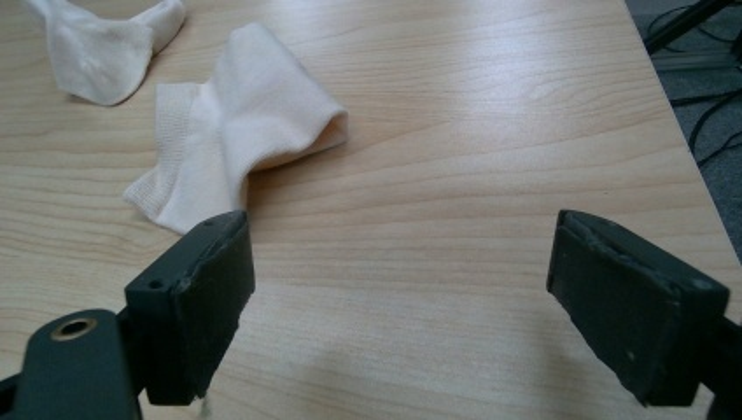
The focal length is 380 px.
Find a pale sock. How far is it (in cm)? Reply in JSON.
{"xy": [240, 123], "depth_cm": 16.5}
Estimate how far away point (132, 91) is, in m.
0.246
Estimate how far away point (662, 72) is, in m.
1.152
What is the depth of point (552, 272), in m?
0.090
